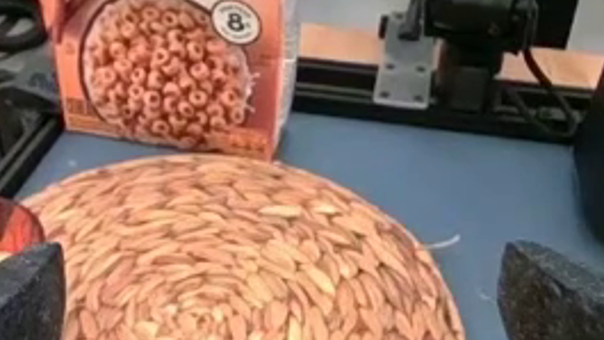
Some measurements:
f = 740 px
lens-to-point at (589,279) distance ... 9.4 centimetres.
lens-to-point at (486,238) distance ... 58.0 centimetres.
the point at (548,67) range from camera ... 76.5 centimetres.
the point at (493,81) depth (from camera) ... 68.5 centimetres.
direct distance the point at (589,279)–the point at (493,81) ... 61.3 centimetres.
